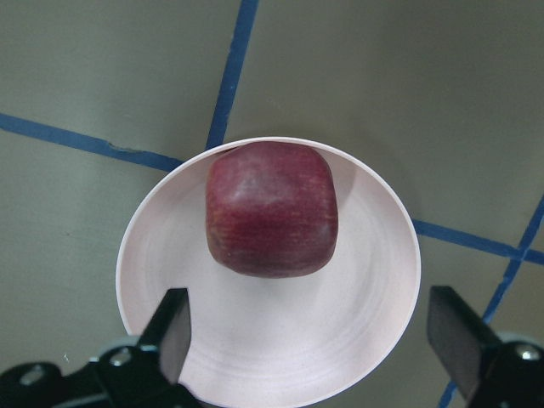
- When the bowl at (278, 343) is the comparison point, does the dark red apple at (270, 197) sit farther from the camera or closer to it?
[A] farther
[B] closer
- B
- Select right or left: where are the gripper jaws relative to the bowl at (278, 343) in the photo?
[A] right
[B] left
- A
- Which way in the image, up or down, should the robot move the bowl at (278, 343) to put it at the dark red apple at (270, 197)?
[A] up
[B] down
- A
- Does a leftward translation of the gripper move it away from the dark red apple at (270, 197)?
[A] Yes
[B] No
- B
